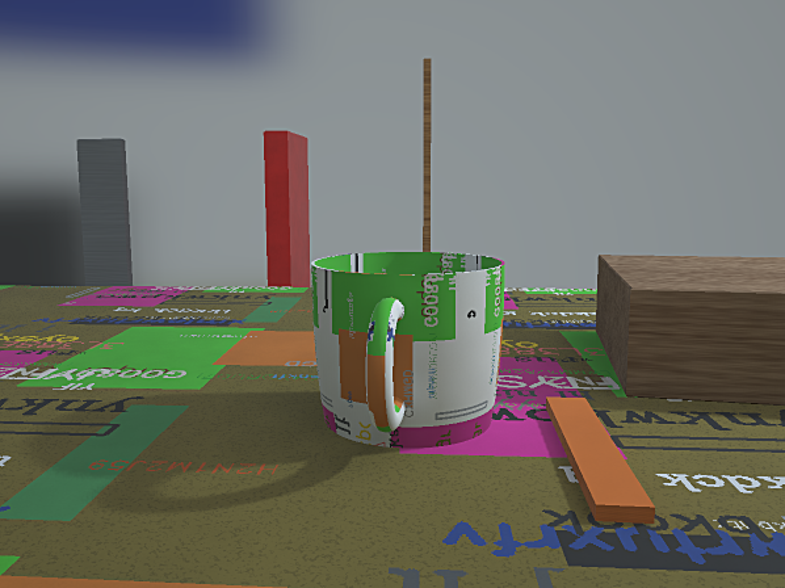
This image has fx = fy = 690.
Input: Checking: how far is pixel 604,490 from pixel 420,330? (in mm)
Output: 90
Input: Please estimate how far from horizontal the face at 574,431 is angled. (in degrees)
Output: 0
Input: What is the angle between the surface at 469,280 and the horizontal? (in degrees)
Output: 90
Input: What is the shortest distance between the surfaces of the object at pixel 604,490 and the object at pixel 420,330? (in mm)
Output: 27
